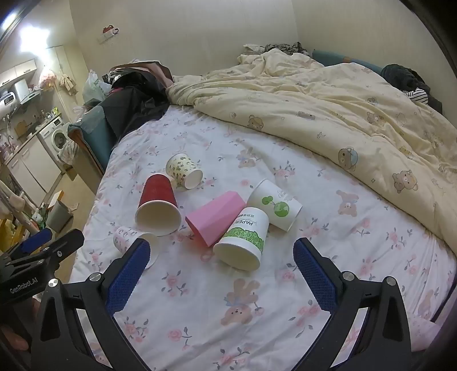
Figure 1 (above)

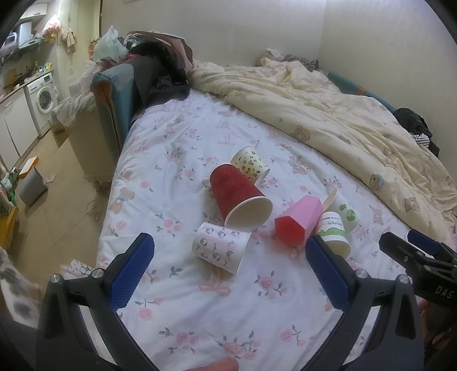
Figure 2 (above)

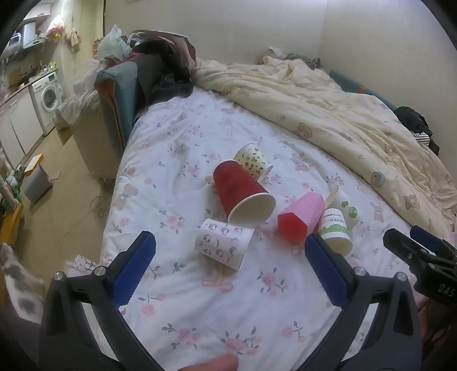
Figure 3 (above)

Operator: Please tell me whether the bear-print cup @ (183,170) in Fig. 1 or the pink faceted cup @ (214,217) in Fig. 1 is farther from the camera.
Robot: The bear-print cup
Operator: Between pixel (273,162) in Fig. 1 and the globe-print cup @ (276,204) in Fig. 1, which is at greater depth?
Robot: Pixel (273,162) in Fig. 1
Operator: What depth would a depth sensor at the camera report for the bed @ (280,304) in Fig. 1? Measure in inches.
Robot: 7.9 inches
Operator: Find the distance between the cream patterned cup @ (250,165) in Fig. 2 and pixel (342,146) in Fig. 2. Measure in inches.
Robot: 12.6 inches
